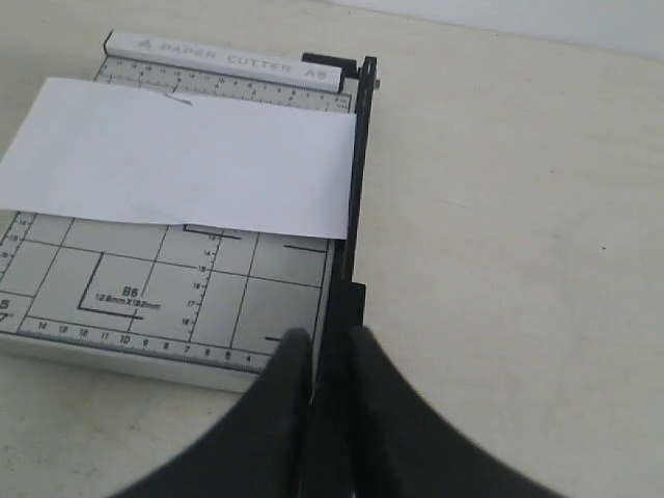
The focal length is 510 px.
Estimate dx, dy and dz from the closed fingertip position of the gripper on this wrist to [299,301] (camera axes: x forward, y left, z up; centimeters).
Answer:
(14.6, 1.6, -0.7)

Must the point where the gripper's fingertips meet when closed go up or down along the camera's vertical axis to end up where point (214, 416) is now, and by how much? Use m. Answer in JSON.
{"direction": "down", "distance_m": 0.067}

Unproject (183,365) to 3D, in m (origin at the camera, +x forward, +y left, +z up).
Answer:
(0.244, 0.070, -0.066)

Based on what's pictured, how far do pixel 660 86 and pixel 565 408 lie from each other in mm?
309

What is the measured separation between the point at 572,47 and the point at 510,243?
22.9 cm

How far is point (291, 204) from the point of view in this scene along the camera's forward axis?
0.296m

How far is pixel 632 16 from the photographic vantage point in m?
0.433

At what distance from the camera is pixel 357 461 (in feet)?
0.340

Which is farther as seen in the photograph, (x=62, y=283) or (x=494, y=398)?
(x=494, y=398)

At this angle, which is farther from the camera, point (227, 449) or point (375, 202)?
point (375, 202)

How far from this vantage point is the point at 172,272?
0.269 m

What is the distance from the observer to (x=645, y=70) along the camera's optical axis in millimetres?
452

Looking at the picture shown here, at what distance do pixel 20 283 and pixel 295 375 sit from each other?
0.733 ft

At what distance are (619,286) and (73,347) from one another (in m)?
0.320

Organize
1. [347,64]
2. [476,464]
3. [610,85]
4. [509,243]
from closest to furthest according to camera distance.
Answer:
[476,464] → [509,243] → [347,64] → [610,85]

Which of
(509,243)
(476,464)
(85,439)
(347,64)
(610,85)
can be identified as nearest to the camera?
(476,464)

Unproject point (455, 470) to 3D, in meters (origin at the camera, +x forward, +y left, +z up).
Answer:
(0.065, -0.016, -0.031)

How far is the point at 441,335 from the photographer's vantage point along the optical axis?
303 mm

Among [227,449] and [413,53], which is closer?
[227,449]

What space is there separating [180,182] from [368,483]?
0.795 ft

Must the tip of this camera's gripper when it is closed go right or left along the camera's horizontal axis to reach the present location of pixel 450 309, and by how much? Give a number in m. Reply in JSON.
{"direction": "right", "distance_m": 0.074}

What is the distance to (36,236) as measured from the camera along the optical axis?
27.4 centimetres

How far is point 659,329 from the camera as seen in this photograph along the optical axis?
0.316 meters

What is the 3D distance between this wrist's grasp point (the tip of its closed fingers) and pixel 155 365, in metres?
0.155

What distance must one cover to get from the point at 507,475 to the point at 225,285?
0.717 feet

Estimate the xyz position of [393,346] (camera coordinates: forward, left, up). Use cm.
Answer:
(29.7, -3.7, -6.9)

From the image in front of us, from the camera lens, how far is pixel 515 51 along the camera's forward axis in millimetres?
452
